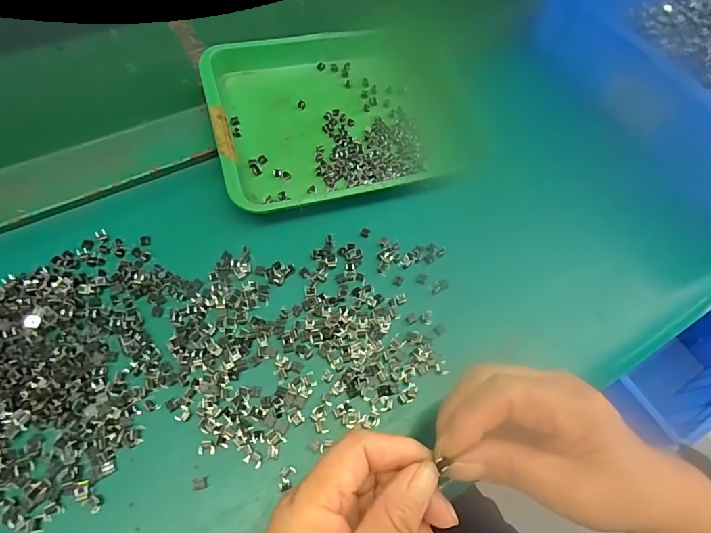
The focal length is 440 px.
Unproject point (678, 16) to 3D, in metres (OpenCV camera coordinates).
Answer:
(0.344, -0.266, 0.466)

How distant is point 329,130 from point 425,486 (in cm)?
28.1

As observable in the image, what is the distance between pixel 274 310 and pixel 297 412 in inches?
2.76

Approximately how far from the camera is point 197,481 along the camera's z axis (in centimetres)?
24.6

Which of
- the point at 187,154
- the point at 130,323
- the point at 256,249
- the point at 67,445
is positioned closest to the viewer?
the point at 67,445

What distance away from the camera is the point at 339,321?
29.6 cm

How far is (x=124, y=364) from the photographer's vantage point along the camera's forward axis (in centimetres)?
27.4

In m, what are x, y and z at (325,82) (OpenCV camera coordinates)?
(-0.027, -0.166, 0.395)

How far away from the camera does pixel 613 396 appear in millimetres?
836

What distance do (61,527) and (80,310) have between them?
124 mm

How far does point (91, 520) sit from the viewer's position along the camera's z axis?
23.4cm

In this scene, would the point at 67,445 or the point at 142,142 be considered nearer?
the point at 67,445

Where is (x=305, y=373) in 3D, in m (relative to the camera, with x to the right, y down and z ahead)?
(-0.032, 0.068, 0.279)

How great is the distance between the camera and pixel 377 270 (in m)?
0.320

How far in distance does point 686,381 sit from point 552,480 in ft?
3.827

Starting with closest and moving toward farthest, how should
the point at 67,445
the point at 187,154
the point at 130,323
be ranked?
the point at 67,445 < the point at 130,323 < the point at 187,154

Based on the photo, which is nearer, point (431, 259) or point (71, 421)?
point (71, 421)

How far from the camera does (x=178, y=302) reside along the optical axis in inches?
11.59

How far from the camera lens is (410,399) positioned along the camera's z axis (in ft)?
0.903

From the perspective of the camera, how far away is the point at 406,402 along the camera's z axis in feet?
0.903

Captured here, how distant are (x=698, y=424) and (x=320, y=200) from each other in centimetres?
86.6

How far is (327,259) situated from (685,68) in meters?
0.407

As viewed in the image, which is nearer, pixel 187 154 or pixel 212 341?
pixel 212 341
